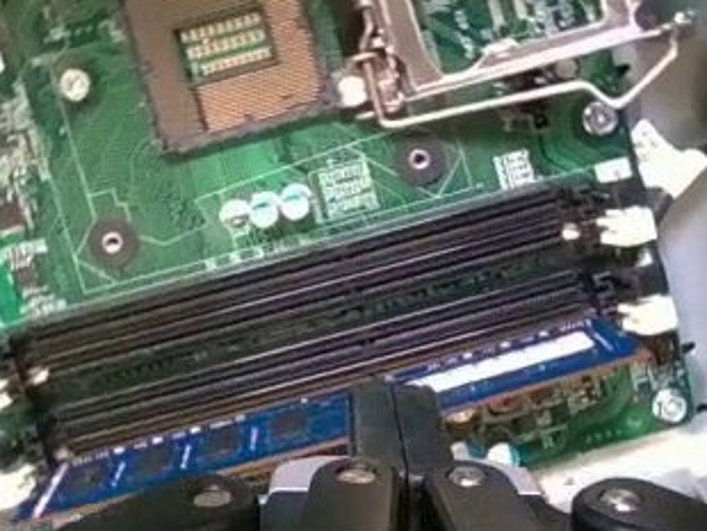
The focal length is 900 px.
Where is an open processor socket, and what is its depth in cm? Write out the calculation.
Location: (224, 44)
Edge pixels: (143, 68), (308, 23)
Apparent size = √((308 - 143)² + (68 - 23)²) = 171 px
Actual size ≈ 3.9 cm
Distance from the camera = focal length · actual size / apparent size = 900 · 3.9 / 171 = 20.5 cm
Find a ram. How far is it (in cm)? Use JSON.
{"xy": [512, 368], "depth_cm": 18.9}
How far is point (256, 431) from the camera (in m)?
0.197
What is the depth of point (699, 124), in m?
0.222
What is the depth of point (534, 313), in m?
0.211
